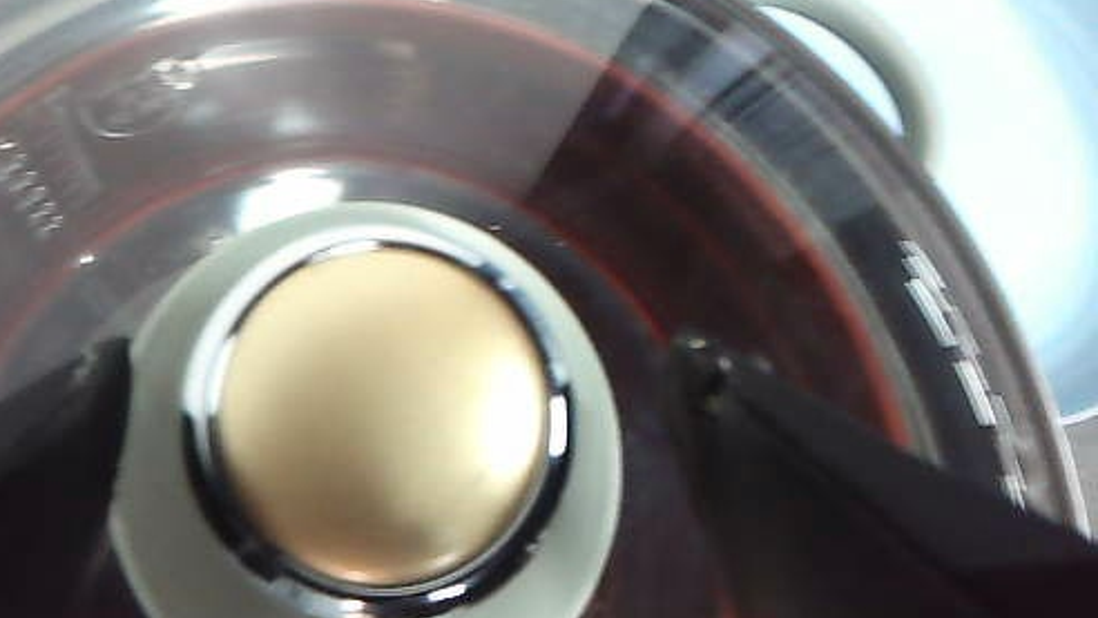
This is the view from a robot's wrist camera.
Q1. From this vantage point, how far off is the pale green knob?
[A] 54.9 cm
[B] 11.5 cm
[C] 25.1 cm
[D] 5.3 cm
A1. B

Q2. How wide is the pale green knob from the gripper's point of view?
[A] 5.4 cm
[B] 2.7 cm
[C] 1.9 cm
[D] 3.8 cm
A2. D

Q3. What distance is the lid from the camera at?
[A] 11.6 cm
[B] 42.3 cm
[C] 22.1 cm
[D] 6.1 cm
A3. C

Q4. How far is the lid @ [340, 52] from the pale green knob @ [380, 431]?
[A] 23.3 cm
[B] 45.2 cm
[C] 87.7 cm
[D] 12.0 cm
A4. D

